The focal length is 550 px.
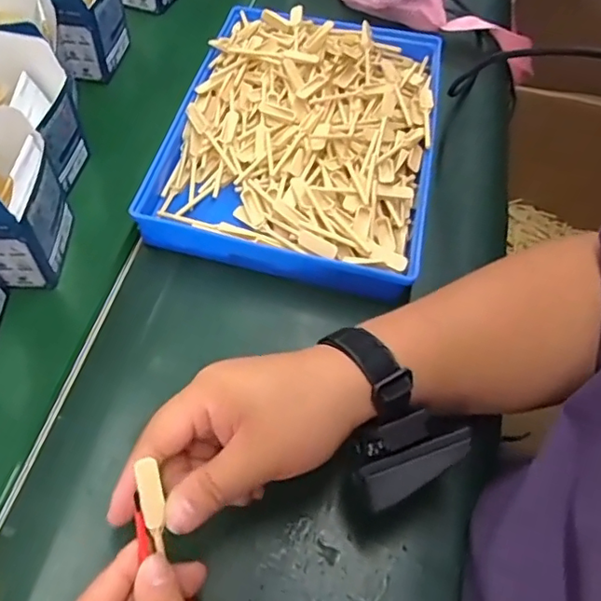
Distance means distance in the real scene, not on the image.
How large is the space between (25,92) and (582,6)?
92.0 centimetres

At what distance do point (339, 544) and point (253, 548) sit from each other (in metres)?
0.053

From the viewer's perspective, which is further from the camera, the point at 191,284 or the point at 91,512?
the point at 191,284

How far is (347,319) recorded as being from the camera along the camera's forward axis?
0.452 meters

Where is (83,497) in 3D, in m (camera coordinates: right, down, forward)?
(-0.145, 0.129, 0.368)

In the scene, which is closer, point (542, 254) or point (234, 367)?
point (234, 367)

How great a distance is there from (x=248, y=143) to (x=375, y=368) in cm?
26.8

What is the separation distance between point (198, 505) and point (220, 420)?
0.141 ft

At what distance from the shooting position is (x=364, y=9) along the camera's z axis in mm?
647

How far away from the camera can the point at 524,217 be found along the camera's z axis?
1.028 metres

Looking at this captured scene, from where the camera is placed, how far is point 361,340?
333mm

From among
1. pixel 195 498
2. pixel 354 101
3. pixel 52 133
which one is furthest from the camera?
pixel 354 101

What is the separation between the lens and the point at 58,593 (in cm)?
34.9

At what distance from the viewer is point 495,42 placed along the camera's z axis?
620mm

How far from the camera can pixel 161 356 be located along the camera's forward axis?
1.351 feet

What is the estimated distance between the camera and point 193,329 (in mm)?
426

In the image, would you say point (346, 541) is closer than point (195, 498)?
No

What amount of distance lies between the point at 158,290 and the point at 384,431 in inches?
8.38

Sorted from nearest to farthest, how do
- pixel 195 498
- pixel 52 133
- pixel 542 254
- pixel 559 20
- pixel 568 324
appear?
pixel 195 498 → pixel 568 324 → pixel 542 254 → pixel 52 133 → pixel 559 20

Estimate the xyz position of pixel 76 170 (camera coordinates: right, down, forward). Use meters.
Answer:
(-0.212, -0.124, 0.493)

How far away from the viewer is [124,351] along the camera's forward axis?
0.405 meters

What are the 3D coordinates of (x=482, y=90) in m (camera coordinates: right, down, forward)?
(0.189, -0.223, 0.587)

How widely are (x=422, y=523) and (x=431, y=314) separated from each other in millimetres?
130
